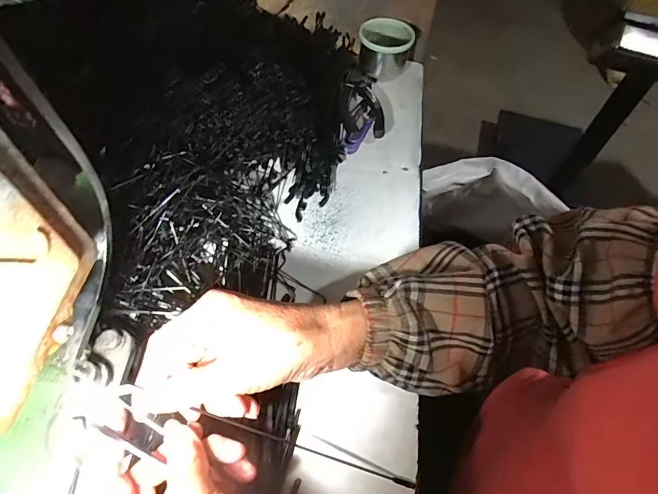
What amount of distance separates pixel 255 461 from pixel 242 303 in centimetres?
11.9

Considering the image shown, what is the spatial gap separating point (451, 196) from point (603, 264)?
0.69 m

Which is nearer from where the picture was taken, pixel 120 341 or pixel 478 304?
pixel 478 304

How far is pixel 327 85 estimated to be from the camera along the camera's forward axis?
520mm

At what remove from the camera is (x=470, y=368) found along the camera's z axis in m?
0.29

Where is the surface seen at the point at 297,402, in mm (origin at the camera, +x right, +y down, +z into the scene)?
(-23, 119, 321)

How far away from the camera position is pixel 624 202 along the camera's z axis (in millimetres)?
1767

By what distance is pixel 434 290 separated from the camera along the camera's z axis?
271mm

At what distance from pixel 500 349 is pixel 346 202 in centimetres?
20.8

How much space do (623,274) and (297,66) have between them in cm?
41.2

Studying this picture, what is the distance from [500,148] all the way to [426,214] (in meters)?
0.56

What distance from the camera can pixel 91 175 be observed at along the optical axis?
0.772 feet

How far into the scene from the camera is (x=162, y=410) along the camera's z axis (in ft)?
0.86

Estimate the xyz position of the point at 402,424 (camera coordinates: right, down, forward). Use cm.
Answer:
(5.6, 13.4, 31.2)

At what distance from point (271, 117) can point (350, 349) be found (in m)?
0.25

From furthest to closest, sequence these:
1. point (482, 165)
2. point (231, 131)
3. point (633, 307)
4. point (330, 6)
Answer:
point (482, 165) > point (330, 6) > point (231, 131) > point (633, 307)

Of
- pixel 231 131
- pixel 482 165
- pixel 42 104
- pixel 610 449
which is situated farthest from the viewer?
pixel 482 165

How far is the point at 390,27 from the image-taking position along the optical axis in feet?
1.76

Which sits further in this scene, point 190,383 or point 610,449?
point 190,383

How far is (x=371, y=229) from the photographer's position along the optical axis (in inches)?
16.20

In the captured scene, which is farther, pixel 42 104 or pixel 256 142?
pixel 256 142

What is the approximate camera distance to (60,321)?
19.7 cm

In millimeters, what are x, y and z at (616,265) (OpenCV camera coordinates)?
(187, 11, 261)
